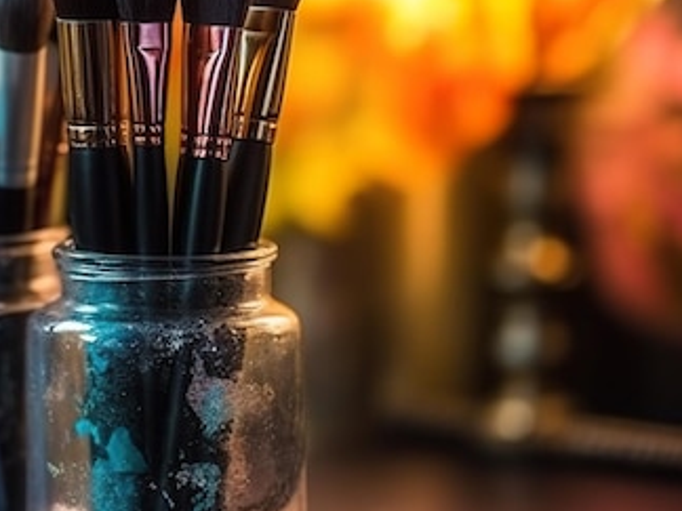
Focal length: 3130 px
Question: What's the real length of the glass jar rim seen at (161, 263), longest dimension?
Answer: 5.5 centimetres.

